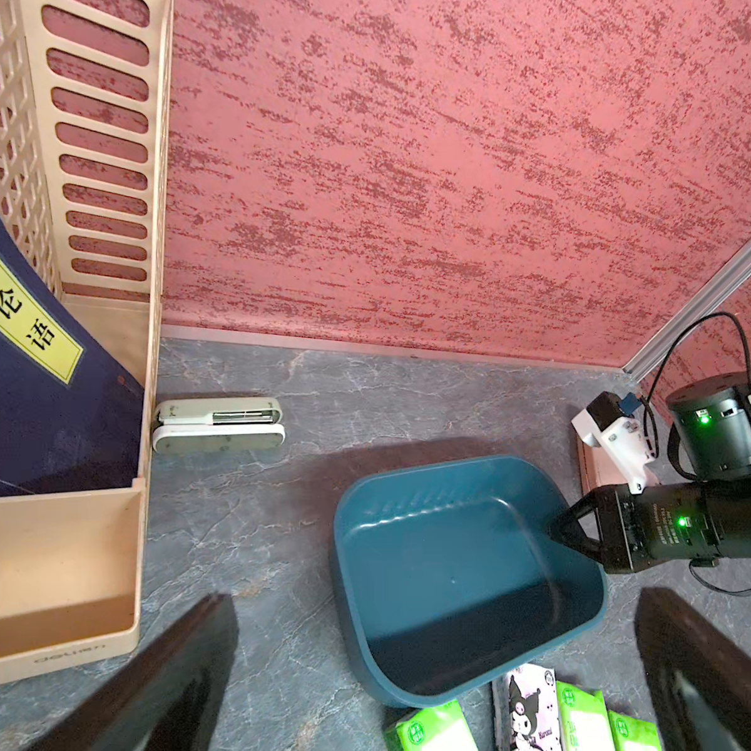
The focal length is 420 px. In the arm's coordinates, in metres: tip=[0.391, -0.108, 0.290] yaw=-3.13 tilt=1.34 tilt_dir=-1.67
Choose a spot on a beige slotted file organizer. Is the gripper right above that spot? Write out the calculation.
Beige slotted file organizer: pixel (5, 100)
Where the gripper would land: below the picture
Offset right in the picture ~ -0.257 m
Offset up in the picture ~ 0.257 m
Picture right, in the arm's axes = (cos(yaw), sin(yaw)) = (cos(-3.13), sin(-3.13)) = (-1.000, -0.012)
Picture up, in the arm's axes = (-sin(yaw), cos(yaw)) = (0.012, -1.000)
Move = offset right * picture right + offset up * picture up = -0.257 * (-1.000, -0.012) + 0.257 * (0.012, -1.000) = (0.260, -0.254) m
Target = tip + move = (0.391, -0.108) + (0.260, -0.254) = (0.651, -0.362) m
Distance to move = sqrt(0.260**2 + (-0.254)**2) = 0.363 m
Lined up (within 0.02 m)? 0.363 >= 0.02, so no
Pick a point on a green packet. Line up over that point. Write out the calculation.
Green packet: pixel (435, 721)
Where the gripper would land: below the picture
Offset right in the picture ~ 0.118 m
Offset up in the picture ~ 0.034 m
Picture right, in the arm's axes = (cos(yaw), sin(yaw)) = (cos(-3.13), sin(-3.13)) = (-1.000, -0.012)
Picture up, in the arm's axes = (-sin(yaw), cos(yaw)) = (0.012, -1.000)
Move = offset right * picture right + offset up * picture up = 0.118 * (-1.000, -0.012) + 0.034 * (0.012, -1.000) = (-0.118, -0.035) m
Target = tip + move = (0.391, -0.108) + (-0.118, -0.035) = (0.273, -0.143) m
Distance to move = sqrt((-0.118)**2 + (-0.035)**2) = 0.123 m
Lined up before moving (within 0.02 m)? 0.123 >= 0.02, so no
